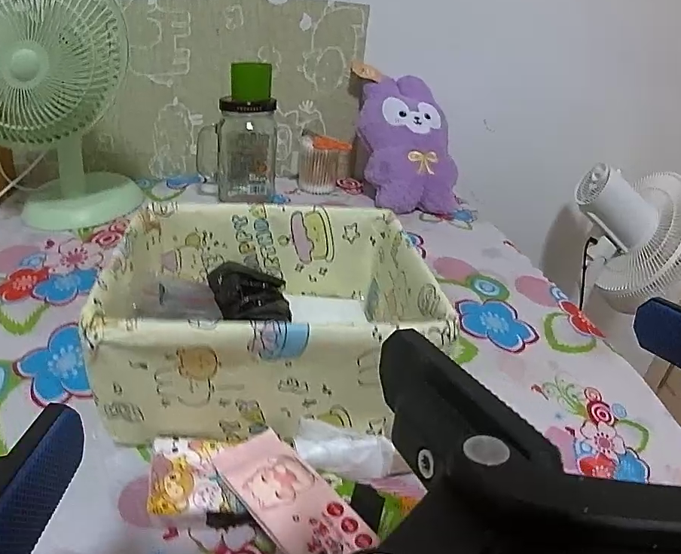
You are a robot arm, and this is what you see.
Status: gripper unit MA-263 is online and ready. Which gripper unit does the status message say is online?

Unit MA-263

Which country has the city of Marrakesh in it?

Marrakesh is in Morocco.

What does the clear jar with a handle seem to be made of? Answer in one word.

Glass

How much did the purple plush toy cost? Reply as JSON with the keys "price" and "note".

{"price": null, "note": "The photo does not show what the plush toy cost, so I can't tell."}

Is the green lid @ (251, 82) nearer to the camera than the cream cartoon-print fabric basket @ (236, 374), or the other way round?

The cream cartoon-print fabric basket.

how far away is the green desk fan @ (39, 81) from the camera in this shot

358 mm.

Report the depth value at the small swab jar @ (319, 164).

630 mm.

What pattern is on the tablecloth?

The tablecloth has a colourful pattern of flowers and hearts.

